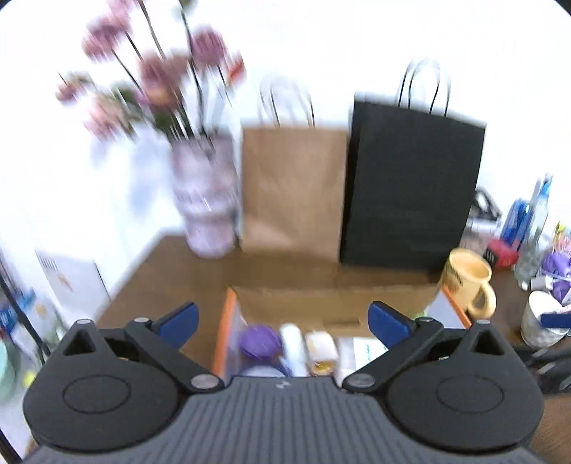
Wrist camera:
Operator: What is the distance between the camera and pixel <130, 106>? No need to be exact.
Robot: Depth: 357 mm.
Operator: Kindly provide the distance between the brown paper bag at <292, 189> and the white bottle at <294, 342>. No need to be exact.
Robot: My estimate is 287 mm.
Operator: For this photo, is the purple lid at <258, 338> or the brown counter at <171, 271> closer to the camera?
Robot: The purple lid.
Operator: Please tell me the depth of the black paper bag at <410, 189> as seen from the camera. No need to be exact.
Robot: Estimated at 435 mm.
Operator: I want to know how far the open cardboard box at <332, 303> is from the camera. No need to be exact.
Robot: Depth: 371 mm.
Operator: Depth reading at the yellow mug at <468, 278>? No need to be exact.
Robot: Roughly 373 mm.
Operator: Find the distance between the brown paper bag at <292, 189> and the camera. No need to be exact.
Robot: 503 mm, roughly.
